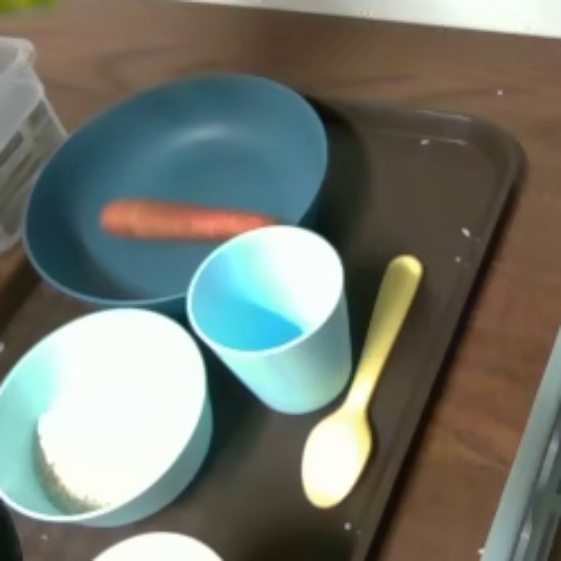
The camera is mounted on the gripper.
(1) What distance is there between the sausage at (x=134, y=217) and the spoon at (x=339, y=442) in mm?
Solution: 222 mm
(2) I'd like the distance from the camera to the sausage at (x=134, y=217). (in mm)
Solution: 493 mm
(3) Tell me how wide the light blue cup at (x=269, y=285) is. (in mm)
Solution: 96 mm
